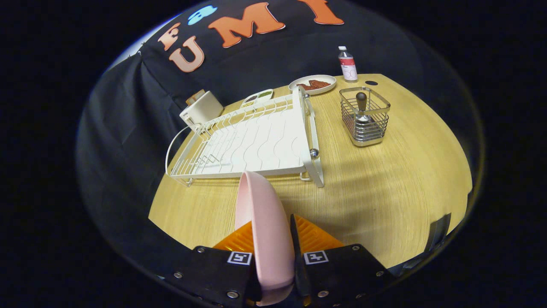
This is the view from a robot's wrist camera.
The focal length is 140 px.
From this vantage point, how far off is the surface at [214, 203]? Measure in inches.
11.6 inches.
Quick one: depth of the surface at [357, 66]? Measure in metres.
0.441 metres.
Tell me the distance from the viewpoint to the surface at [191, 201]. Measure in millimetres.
335 millimetres.
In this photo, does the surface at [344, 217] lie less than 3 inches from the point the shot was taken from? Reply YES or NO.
NO.
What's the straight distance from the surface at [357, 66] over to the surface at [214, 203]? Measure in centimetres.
85.4 centimetres.
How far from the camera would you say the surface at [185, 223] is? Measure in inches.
11.6 inches.
